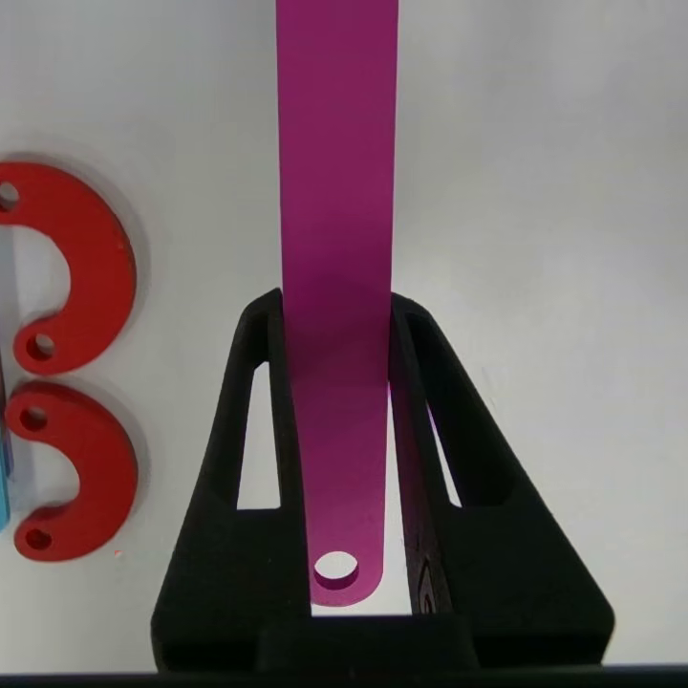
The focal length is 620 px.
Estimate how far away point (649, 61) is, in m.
0.194
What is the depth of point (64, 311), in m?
0.204
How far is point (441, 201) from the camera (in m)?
0.205
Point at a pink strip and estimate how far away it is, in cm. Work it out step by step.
Pixel: (336, 191)
Edges: (283, 303), (390, 303)
Apparent size = 390 - 283 = 107 px
Actual size ≈ 2.0 cm
Depth = focal length × actual size / apparent size = 620 × 2.0 / 107 = 11.6 cm
